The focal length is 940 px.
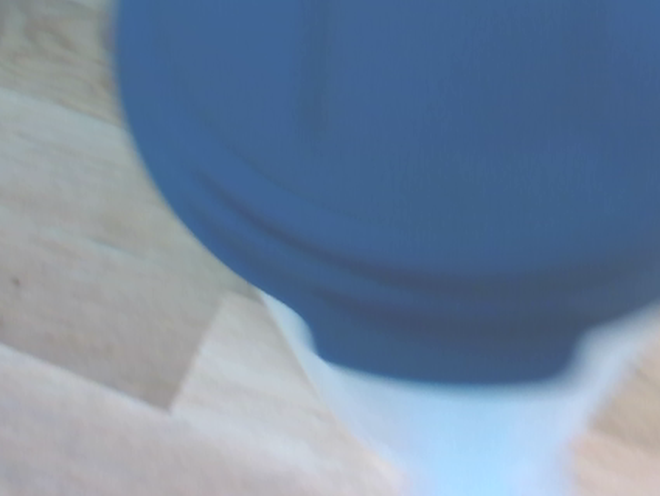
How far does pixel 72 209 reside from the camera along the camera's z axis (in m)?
0.396

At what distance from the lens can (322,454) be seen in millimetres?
348

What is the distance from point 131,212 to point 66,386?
7.4cm

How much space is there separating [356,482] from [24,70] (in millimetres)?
235

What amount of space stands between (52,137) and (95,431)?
5.16 inches

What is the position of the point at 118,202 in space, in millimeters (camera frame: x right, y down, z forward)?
(-88, -19, 395)

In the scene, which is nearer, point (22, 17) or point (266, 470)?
point (266, 470)

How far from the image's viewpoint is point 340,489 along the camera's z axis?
34.3 centimetres

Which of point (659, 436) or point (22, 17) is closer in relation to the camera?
point (659, 436)

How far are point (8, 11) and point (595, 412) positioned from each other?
312 millimetres

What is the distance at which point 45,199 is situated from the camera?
399 mm

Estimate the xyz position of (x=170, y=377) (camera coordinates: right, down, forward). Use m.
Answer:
(-0.061, 0.049, 0.365)

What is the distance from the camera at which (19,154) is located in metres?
0.409

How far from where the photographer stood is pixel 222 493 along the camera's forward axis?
346mm

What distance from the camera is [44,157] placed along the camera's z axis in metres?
0.407

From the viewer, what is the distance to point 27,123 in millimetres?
414
